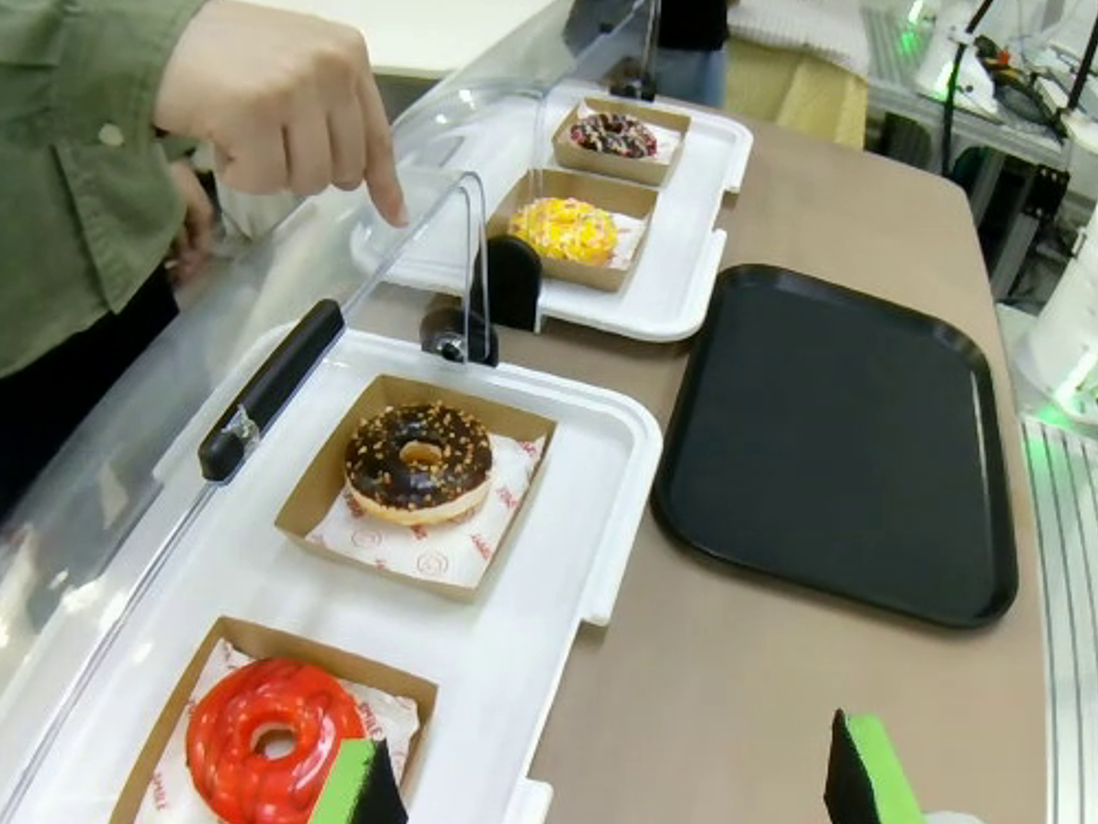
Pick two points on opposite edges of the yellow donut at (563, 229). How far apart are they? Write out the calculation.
Real size ≈ 9.0 cm
Edges: (513, 222), (615, 237)
Size in pixels = √((615 − 513)² + (237 − 222)²) = 103 px
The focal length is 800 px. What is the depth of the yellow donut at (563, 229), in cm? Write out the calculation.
Depth = focal length × real size / size in pixels = 800 × 9.0 / 103 = 69.9 cm
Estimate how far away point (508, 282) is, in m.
0.60
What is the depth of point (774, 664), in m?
0.45
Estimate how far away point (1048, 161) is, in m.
1.28
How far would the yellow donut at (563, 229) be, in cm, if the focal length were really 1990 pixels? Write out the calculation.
Depth = focal length × real size / size in pixels = 1990 × 9.0 / 103 = 173.9 cm
